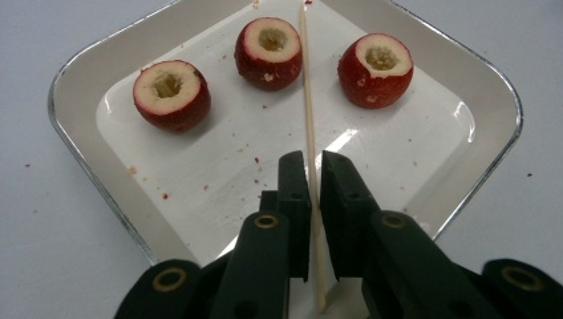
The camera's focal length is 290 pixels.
How broad is the red cored fruit at (376, 65)? In m, please. Number only. 0.032
